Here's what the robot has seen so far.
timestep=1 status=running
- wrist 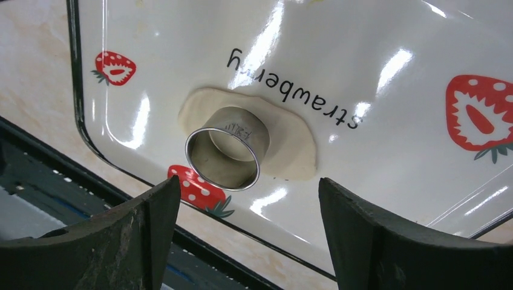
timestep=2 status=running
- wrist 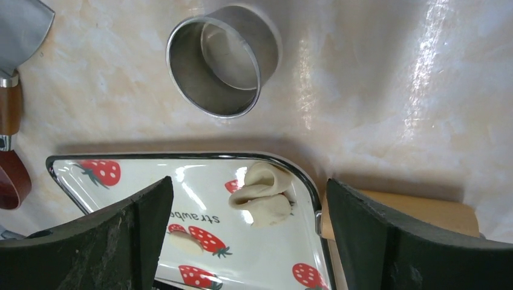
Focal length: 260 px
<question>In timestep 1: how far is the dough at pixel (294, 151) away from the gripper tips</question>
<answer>I'd put it at 78 mm.</answer>
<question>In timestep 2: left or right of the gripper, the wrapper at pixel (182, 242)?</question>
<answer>Left.</answer>
